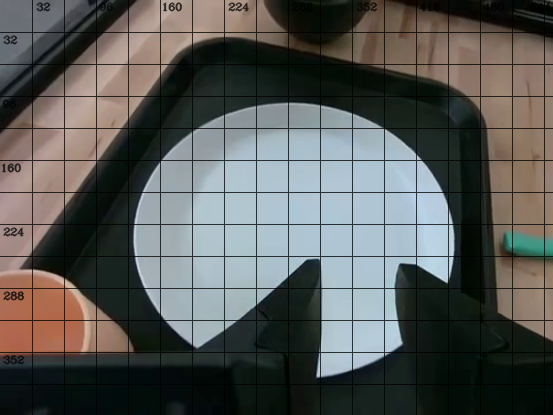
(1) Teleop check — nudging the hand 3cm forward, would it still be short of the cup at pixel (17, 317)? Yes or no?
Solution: yes
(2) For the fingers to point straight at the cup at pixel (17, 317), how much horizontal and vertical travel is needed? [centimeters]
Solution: left 18.5cm, down 7.3cm
